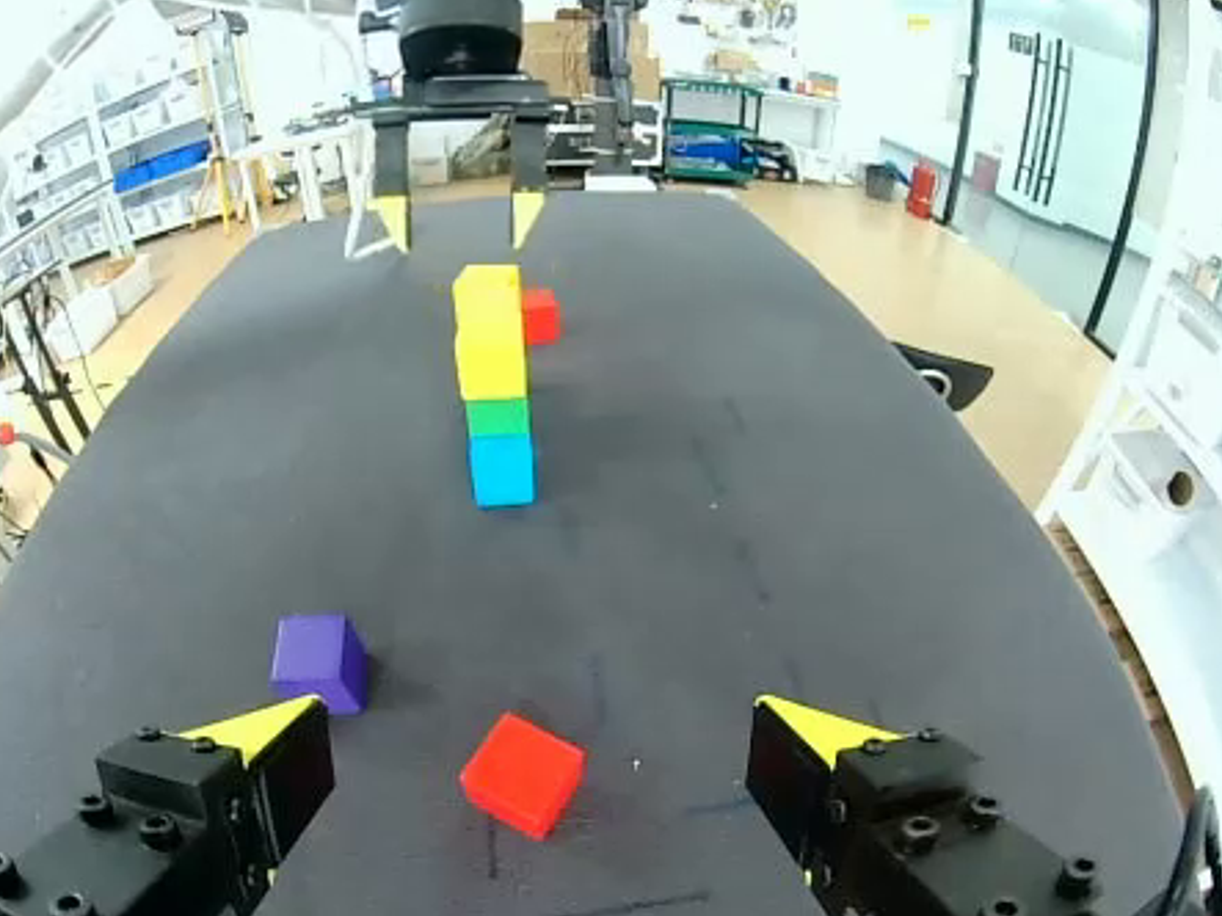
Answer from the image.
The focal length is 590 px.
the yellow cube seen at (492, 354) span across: 3 centimetres
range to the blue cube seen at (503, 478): 29 centimetres
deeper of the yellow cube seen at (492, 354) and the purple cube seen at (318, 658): The yellow cube
